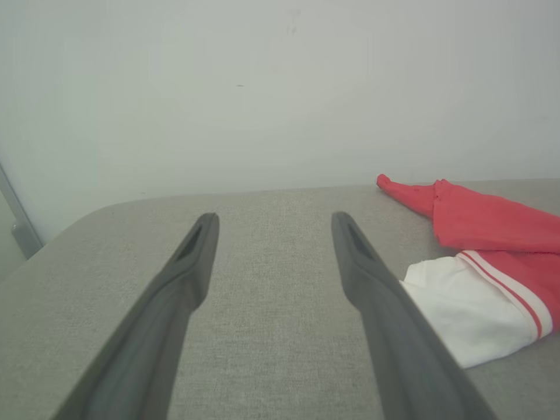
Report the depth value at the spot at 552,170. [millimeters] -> About 632 millimeters from the camera.
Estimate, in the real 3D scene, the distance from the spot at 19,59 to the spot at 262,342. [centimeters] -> Roughly 74 centimeters.
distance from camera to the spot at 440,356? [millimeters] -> Somewhere near 56 millimeters.
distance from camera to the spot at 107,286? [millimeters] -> Estimated at 312 millimeters.
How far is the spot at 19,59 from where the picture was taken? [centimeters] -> 56 centimeters or so.
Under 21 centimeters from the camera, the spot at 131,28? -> No
